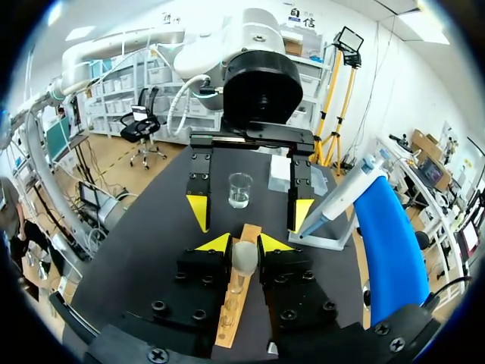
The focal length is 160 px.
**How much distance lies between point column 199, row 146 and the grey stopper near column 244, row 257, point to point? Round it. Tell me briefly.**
roughly 0.12 m

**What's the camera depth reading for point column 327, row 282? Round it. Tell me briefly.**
Maybe 0.28 m.

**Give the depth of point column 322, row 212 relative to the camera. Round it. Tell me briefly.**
Looks like 0.25 m.

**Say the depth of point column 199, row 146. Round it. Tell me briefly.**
Estimated at 0.16 m.

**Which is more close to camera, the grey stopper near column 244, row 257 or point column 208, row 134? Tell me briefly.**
The grey stopper near column 244, row 257 is in front.

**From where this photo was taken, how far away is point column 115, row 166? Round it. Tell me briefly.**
Somewhere near 1.69 m.

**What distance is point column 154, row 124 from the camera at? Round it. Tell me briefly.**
About 1.62 m from the camera.

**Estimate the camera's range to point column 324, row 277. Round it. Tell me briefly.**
0.29 m.

